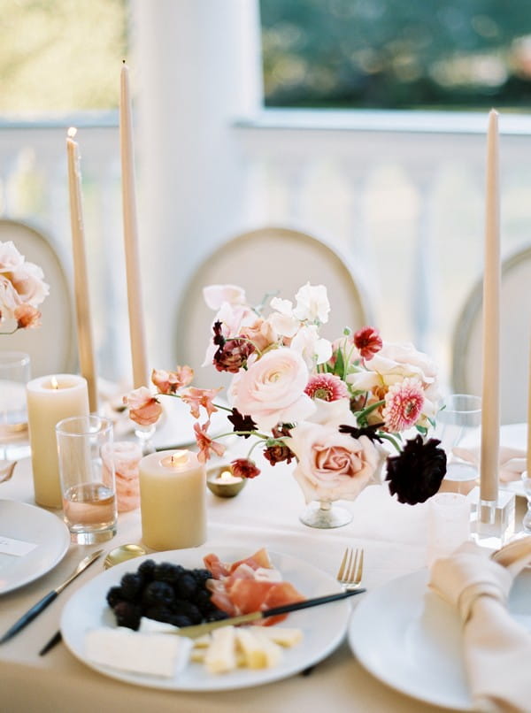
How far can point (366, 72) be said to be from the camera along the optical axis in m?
7.63

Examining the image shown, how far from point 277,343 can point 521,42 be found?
6876 mm

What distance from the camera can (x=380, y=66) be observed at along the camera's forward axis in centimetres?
760

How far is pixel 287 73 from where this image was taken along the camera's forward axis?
7.69 meters

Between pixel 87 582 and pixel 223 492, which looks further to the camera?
pixel 223 492

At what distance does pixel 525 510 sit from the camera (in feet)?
3.95

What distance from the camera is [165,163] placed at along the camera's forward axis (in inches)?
106

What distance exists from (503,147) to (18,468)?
5.08ft

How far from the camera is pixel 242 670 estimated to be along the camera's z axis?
0.84m

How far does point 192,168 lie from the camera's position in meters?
2.68

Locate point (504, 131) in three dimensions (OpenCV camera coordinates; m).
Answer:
(0.61, -0.57, 2.38)

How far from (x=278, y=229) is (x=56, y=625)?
1.24 m

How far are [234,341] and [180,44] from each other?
175 cm

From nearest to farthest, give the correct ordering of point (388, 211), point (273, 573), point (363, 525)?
point (273, 573), point (363, 525), point (388, 211)

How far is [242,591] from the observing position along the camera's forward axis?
927 millimetres

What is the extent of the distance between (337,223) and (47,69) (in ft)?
8.68

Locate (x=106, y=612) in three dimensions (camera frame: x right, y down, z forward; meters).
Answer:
(-0.16, 0.26, 0.94)

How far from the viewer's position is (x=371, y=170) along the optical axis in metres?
2.63

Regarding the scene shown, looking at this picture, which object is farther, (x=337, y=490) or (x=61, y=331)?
(x=61, y=331)

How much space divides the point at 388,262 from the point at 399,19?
7.02 feet

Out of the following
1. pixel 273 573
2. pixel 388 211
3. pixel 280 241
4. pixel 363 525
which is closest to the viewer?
pixel 273 573

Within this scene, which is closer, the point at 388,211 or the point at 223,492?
the point at 223,492

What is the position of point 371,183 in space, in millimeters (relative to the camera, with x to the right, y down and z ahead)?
(302, -494, 2688)
